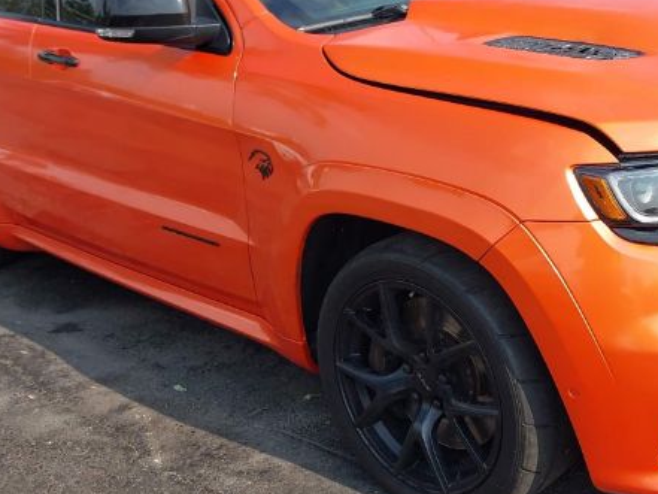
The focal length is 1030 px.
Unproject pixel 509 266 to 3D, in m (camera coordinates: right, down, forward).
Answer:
(0.42, 0.05, 2.36)

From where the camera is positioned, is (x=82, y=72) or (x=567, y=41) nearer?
(x=567, y=41)

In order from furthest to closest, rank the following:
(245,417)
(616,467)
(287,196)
1. (245,417)
2. (287,196)
3. (616,467)

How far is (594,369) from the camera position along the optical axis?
231cm

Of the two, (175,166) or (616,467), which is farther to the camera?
(175,166)

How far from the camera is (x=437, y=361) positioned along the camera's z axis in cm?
269

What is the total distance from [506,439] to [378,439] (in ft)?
1.86

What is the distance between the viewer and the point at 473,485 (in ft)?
8.93

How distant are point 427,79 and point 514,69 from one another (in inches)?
9.0

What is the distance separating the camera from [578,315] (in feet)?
7.51

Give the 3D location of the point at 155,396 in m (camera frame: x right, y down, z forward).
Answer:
(-0.62, 0.54, 3.84)

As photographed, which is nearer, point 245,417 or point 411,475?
point 411,475

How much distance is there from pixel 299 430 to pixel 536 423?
1.18 meters

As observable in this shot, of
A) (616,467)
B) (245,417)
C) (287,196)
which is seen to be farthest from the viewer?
(245,417)

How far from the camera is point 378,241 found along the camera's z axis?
2.90 meters

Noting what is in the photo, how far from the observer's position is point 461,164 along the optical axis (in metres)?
2.44

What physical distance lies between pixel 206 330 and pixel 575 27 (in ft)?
7.20

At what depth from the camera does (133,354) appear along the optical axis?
421cm

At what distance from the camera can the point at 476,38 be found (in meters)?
2.77

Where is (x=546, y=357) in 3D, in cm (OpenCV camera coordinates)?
(51, 26, 238)

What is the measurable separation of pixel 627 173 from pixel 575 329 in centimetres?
37

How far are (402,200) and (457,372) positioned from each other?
0.49 m

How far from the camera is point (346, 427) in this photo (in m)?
3.05
